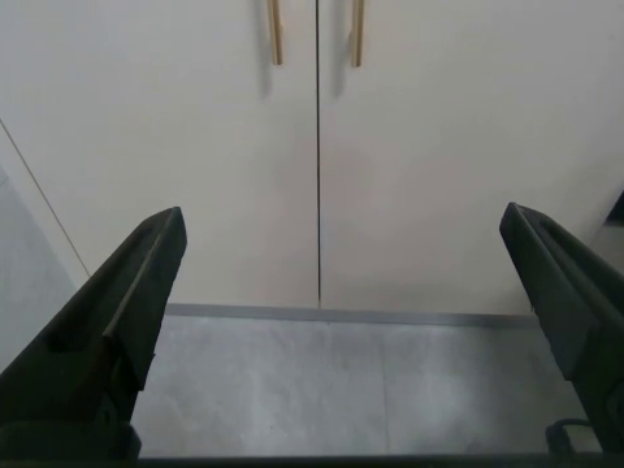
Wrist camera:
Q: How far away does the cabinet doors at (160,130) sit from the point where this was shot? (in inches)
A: 19.8 in
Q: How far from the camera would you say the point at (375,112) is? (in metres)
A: 0.468 m
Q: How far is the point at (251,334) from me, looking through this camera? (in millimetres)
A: 829 mm
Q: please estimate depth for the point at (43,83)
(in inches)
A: 18.6 in
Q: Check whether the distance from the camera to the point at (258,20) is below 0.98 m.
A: yes
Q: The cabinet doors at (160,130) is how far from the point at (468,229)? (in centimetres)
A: 41.9 cm
